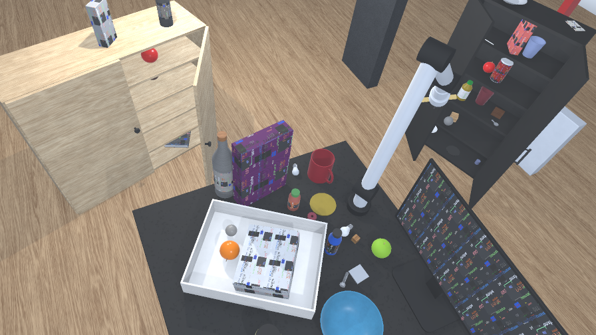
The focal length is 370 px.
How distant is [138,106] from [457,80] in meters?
1.42

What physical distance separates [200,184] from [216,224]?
885 mm

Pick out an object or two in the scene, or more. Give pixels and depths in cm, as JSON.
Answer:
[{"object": "bottle", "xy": [294, 200], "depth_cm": 131.1}, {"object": "tile", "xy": [358, 274], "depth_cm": 123.7}, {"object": "ball", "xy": [231, 230], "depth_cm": 124.2}]

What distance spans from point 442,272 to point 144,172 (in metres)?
1.63

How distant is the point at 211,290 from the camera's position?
108.7cm

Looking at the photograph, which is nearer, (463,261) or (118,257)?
(463,261)

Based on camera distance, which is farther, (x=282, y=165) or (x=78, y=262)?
(x=78, y=262)

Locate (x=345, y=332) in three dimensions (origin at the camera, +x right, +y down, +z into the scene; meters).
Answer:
(0.143, 0.496, 1.117)

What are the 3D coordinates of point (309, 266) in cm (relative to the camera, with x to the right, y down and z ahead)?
(3.9, 32.8, 123.5)

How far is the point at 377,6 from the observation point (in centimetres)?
245.2

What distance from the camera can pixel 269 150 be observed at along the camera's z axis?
1.19m

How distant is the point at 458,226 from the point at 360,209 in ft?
1.34

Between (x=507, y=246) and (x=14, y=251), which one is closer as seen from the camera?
(x=14, y=251)

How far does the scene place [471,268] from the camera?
3.285 feet

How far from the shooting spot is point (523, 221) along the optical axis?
7.309ft

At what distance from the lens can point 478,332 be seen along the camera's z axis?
1034 millimetres

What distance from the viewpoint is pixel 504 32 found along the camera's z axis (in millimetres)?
2003

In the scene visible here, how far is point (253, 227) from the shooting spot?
1229mm
